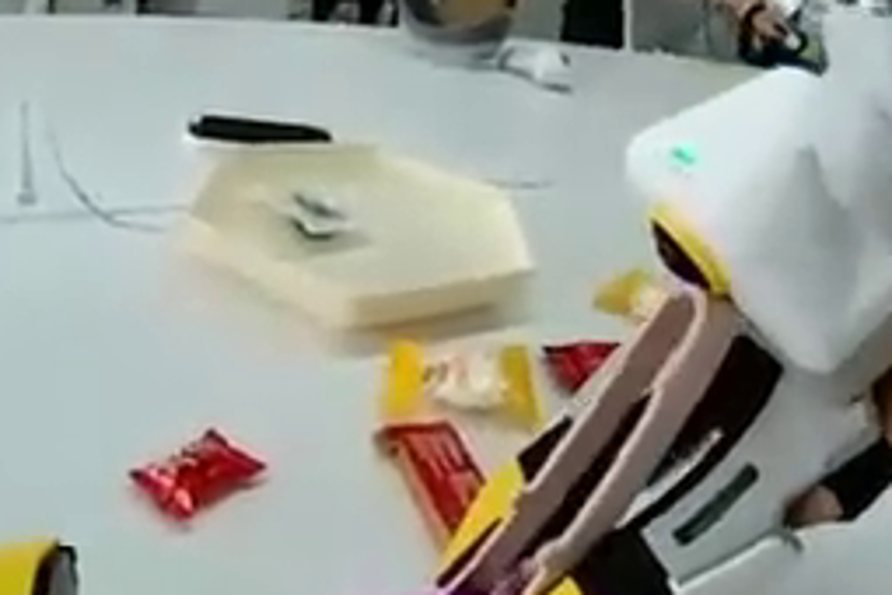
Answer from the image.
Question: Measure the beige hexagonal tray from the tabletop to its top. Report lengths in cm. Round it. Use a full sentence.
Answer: The beige hexagonal tray rises 3 cm from the tabletop.

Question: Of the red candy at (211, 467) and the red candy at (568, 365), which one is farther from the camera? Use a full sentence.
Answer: Of the red candy at (568, 365) and the red candy at (211, 467), the more distant from the viewpoint is the red candy at (568, 365).

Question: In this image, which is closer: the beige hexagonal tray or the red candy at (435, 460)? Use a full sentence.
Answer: Of the red candy at (435, 460) and the beige hexagonal tray, the one nearer the lens is the red candy.

